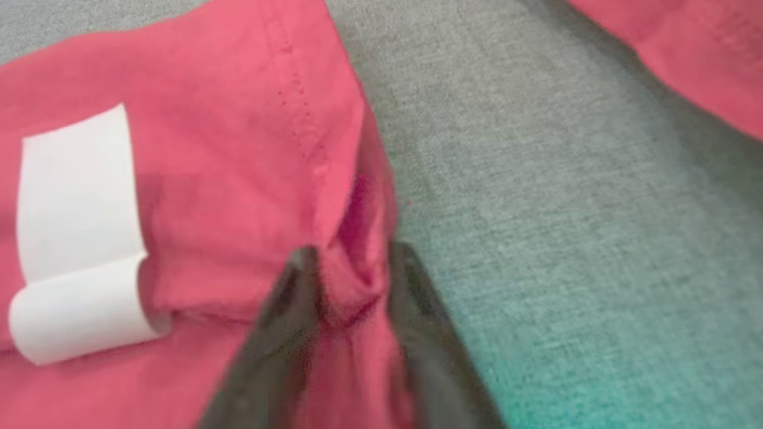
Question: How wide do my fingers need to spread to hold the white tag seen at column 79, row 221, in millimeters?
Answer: 25 millimeters

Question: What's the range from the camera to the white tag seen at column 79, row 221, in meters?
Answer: 0.095 meters

